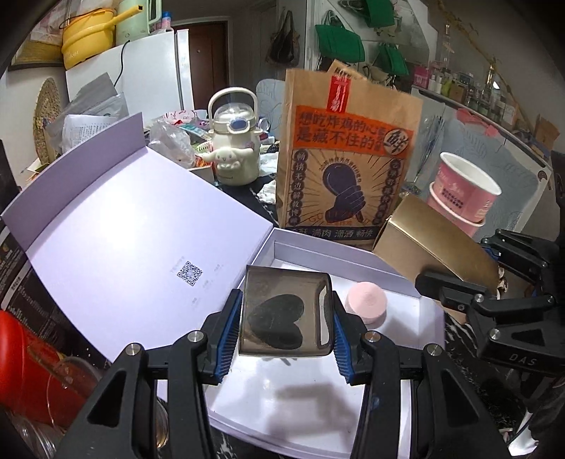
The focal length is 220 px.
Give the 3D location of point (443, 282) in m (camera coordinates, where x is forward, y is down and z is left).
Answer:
(0.106, 0.027, -0.102)

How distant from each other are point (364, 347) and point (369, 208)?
0.717 feet

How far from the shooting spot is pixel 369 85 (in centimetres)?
15.7

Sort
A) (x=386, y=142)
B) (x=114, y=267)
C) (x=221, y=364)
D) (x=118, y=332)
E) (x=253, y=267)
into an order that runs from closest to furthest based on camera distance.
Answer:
1. (x=221, y=364)
2. (x=253, y=267)
3. (x=118, y=332)
4. (x=114, y=267)
5. (x=386, y=142)

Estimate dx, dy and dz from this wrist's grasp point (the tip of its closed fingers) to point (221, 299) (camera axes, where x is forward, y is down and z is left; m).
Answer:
(0.057, 0.021, 0.055)

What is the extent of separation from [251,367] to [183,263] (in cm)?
12.7

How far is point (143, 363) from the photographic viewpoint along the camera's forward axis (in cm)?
5.9

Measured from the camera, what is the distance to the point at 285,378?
0.19 metres

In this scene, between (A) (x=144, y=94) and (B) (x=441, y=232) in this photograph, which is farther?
(A) (x=144, y=94)

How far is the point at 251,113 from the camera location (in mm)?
352

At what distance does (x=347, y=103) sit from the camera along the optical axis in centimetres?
17.3

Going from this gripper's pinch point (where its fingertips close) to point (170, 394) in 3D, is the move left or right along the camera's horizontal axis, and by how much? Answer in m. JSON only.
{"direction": "left", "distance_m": 0.033}

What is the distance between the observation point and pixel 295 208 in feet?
0.85

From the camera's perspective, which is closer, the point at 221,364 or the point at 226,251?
the point at 221,364

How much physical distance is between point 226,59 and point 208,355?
4.04 metres

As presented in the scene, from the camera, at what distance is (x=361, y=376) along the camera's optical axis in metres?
0.06

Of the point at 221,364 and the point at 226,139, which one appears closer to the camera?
the point at 221,364

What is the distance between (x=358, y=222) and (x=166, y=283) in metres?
0.24

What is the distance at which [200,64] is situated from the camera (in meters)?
2.45

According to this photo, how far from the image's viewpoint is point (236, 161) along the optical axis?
1.201ft

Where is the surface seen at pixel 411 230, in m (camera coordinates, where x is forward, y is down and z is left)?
(0.122, -0.006, -0.084)

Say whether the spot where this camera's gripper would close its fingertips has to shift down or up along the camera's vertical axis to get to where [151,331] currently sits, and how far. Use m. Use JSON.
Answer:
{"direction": "down", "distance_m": 0.042}

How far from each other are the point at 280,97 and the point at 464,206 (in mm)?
681

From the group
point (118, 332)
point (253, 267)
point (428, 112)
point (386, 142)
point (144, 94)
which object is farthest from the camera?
point (428, 112)

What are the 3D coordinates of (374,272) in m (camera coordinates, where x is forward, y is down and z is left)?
(0.252, 0.041, -0.116)

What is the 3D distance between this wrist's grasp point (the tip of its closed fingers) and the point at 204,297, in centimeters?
8.8

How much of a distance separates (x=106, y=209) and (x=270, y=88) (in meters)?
0.70
